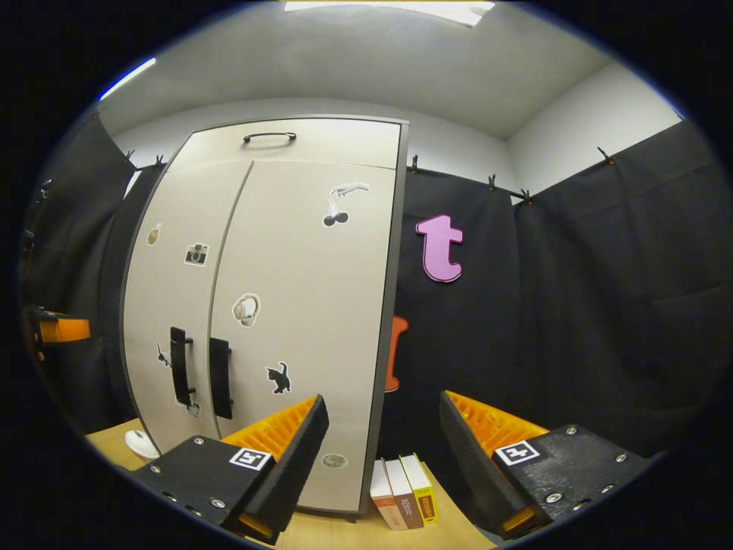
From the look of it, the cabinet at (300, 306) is 32.4cm from the camera.
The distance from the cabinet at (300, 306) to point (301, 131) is 40.3cm.
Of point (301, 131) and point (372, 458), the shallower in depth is point (372, 458).
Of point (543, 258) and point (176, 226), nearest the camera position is point (176, 226).
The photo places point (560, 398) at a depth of 50.4cm.
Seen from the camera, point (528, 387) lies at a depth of 62.9cm.
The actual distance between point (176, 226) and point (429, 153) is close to 153.2cm.
